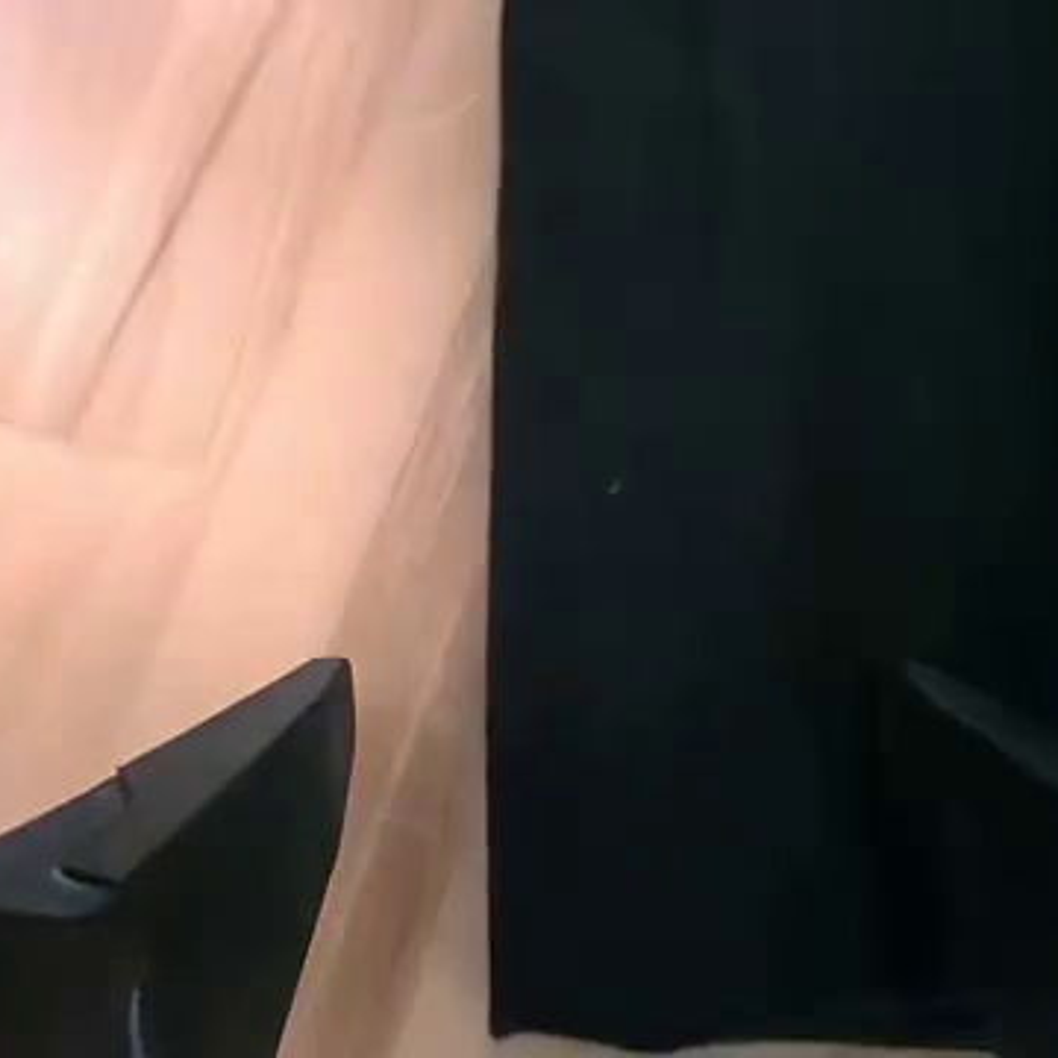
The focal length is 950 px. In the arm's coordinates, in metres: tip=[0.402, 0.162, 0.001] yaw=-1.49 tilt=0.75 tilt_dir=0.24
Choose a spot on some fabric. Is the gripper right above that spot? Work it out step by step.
Fabric: at (985, 398)
Where the gripper would land: (630, 703)
Offset right in the image ≈ 0.046 m
Offset up in the image ≈ 0.037 m
Image right, in the arm's axes = (cos(yaw), sin(yaw)) = (cos(-1.49), sin(-1.49)) = (0.081, -0.997)
Image up, in the arm's axes = (-sin(yaw), cos(yaw)) = (0.997, 0.081)
Move = offset right × image right + offset up × image up = 0.046 × (0.081, -0.997) + 0.037 × (0.997, 0.081) = (0.041, -0.043) m
Goal = tip + move = (0.402, 0.162) + (0.041, -0.043) = (0.443, 0.119) m
Length of the move = √(0.041² + (-0.043)²) = 0.059 m
Lined up (within 0.02 m)? 0.059 ≥ 0.02, so no
